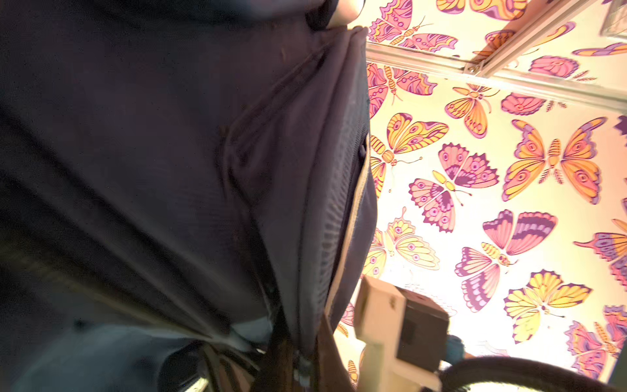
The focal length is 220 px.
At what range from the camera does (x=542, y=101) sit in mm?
581

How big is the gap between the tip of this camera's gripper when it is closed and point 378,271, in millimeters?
667

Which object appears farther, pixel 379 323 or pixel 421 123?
pixel 421 123

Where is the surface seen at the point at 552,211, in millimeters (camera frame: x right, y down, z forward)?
(675, 51, 589)

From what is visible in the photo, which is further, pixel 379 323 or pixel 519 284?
pixel 519 284

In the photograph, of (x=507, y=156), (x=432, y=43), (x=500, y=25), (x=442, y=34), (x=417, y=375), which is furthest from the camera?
(x=507, y=156)

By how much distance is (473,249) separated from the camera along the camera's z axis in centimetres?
63.2

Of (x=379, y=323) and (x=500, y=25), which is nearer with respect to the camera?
(x=379, y=323)

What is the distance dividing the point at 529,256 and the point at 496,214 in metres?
0.135

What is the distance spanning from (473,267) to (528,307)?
0.547 ft

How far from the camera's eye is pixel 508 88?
585 mm

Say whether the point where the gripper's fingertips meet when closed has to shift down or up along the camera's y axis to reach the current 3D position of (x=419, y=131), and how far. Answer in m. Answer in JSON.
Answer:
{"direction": "up", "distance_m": 0.216}

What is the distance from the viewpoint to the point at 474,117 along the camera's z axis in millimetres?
614

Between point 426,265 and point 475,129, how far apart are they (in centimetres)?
39.1

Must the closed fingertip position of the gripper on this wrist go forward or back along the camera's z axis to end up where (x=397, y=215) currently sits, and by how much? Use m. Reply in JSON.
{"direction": "forward", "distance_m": 0.574}

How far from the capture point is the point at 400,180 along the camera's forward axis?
662 mm

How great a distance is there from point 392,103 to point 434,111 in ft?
0.392

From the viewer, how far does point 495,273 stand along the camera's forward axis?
623 mm

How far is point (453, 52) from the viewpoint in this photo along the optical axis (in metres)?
0.569

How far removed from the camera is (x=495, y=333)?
0.631m

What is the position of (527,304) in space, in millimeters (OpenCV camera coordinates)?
(631, 295, 612)

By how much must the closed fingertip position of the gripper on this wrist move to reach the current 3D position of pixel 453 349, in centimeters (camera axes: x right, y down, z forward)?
(8.6, 3.1, 2.8)

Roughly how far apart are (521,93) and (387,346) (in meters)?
0.785

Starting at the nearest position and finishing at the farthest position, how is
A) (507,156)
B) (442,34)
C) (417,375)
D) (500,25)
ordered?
(417,375), (500,25), (442,34), (507,156)

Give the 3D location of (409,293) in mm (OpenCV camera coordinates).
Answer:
(66, 58, 133)

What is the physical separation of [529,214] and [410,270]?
34.3 centimetres

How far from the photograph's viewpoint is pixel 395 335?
11.8 centimetres
